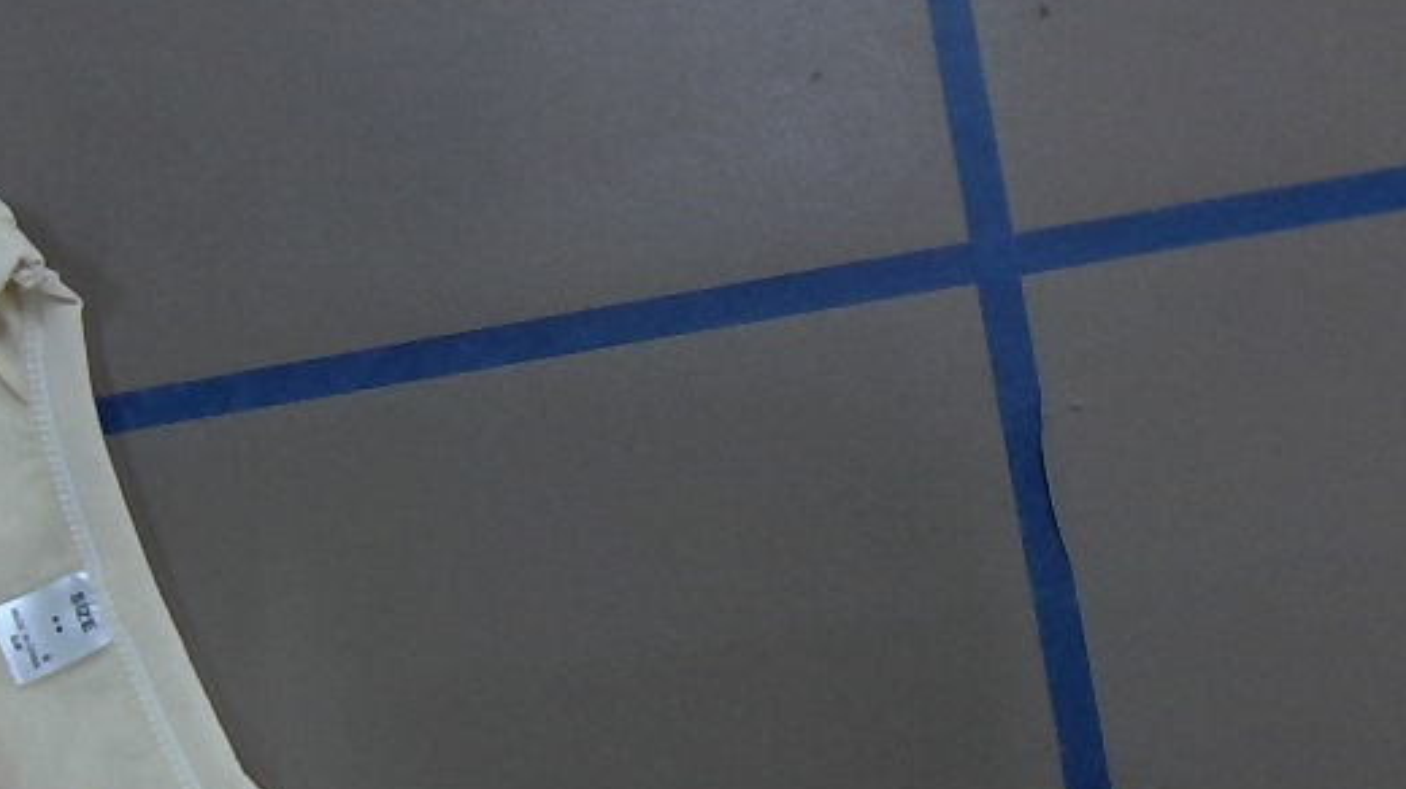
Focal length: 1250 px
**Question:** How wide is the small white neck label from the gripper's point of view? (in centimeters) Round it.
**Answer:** 3 cm.

